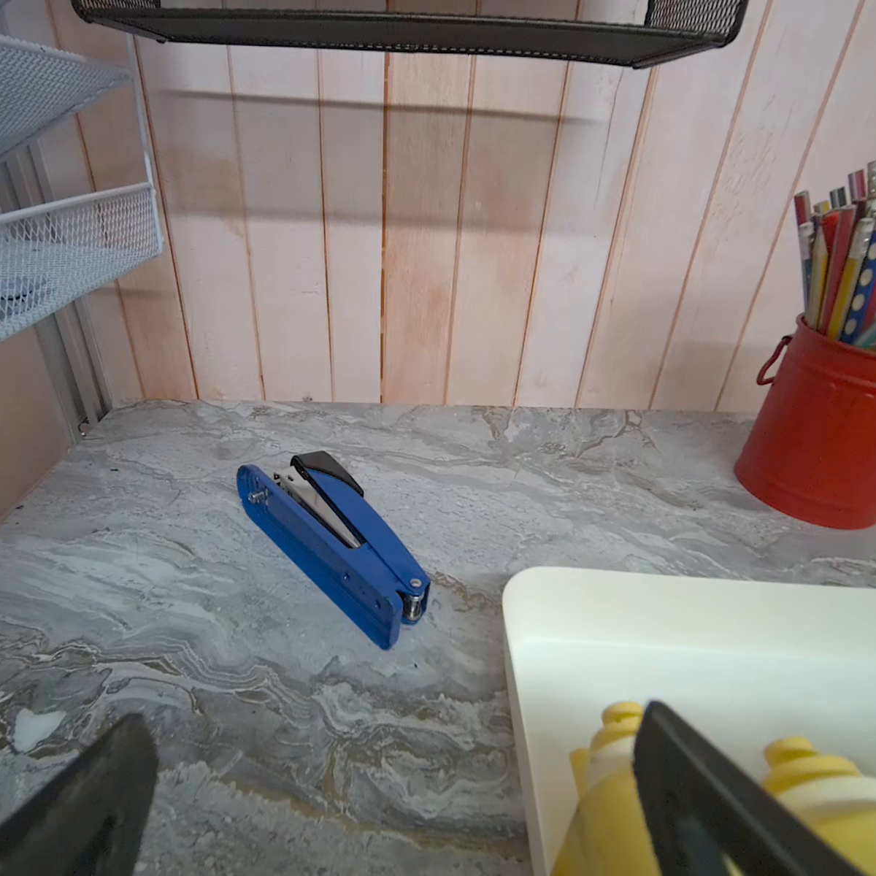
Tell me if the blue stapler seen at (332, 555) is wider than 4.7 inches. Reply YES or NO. NO
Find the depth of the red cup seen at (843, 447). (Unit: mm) Approximately 315 millimeters
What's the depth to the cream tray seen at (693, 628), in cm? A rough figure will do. Approximately 25 centimeters
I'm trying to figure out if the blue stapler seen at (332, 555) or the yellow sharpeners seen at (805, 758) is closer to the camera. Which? The yellow sharpeners
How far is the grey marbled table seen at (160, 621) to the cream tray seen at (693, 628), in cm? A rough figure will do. Approximately 28 centimeters
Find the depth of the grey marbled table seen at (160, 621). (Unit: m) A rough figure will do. Approximately 0.26 meters
